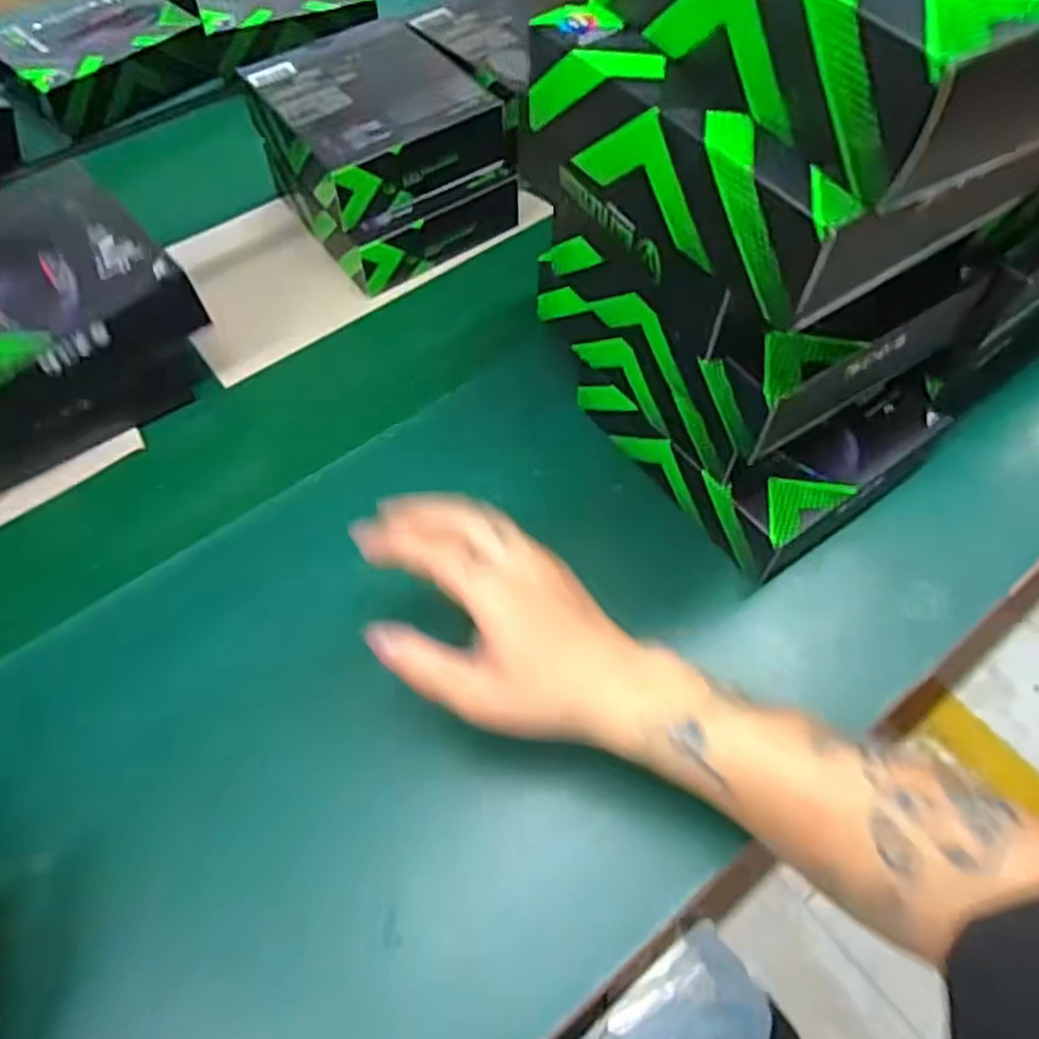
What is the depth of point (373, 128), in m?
0.613
